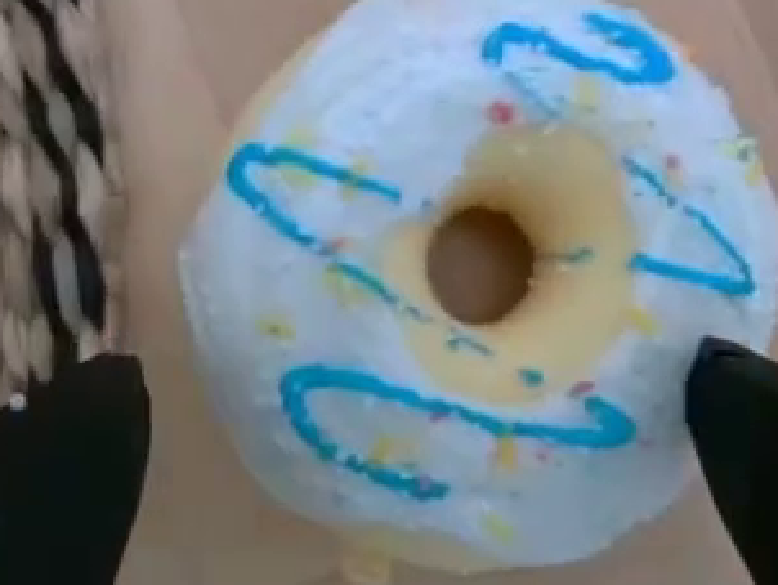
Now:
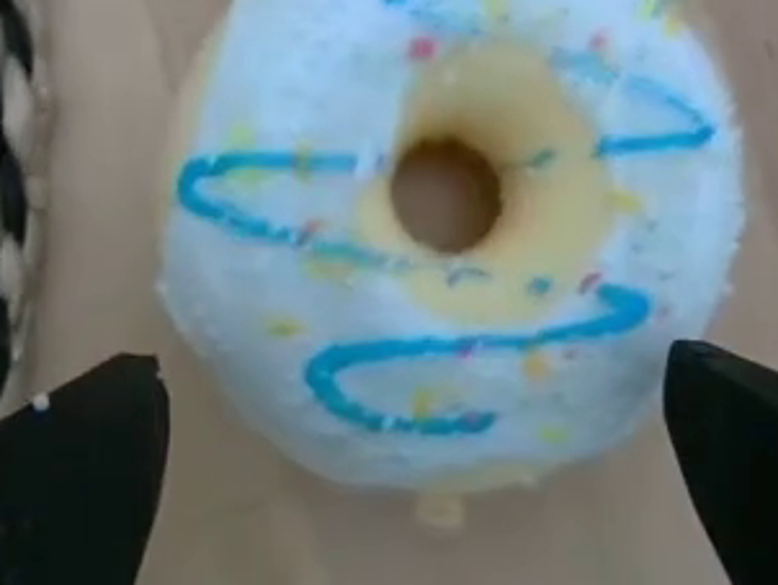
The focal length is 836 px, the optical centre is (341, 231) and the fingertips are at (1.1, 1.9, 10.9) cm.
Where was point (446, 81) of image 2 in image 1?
[515, 151]
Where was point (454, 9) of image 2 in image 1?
[546, 85]
